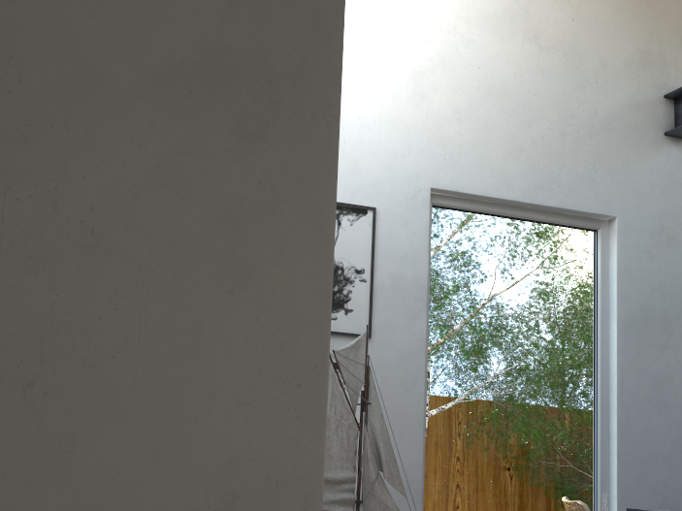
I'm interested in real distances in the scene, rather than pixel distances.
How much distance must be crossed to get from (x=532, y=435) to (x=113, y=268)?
2915 millimetres

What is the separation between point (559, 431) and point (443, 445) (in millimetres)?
602

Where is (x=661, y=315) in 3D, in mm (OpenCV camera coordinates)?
(1506, 299, 4338)

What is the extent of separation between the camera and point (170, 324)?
1.58 metres

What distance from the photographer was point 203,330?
1606 millimetres

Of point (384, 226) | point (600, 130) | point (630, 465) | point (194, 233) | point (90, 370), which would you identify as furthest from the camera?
point (600, 130)

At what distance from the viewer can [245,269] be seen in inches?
65.5

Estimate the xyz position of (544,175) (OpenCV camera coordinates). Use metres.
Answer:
(0.94, -0.36, 4.23)

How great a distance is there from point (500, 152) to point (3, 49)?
115 inches

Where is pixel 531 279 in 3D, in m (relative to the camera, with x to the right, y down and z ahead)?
(0.88, 0.12, 4.21)

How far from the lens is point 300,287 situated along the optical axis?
5.58ft

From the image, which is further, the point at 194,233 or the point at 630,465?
the point at 630,465

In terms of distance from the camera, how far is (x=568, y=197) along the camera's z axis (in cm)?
426

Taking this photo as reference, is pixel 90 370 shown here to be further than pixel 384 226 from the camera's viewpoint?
No

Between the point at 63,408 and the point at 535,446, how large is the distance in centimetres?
298

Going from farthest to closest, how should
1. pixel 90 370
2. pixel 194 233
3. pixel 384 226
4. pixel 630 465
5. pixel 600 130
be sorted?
1. pixel 600 130
2. pixel 630 465
3. pixel 384 226
4. pixel 194 233
5. pixel 90 370

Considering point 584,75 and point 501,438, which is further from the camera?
point 584,75

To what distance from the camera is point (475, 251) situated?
162 inches

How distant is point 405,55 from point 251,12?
7.78 ft

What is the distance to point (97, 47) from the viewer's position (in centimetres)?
163

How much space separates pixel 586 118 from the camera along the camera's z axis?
4.39m

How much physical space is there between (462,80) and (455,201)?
1.85 ft

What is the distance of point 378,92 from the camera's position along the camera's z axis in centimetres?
397
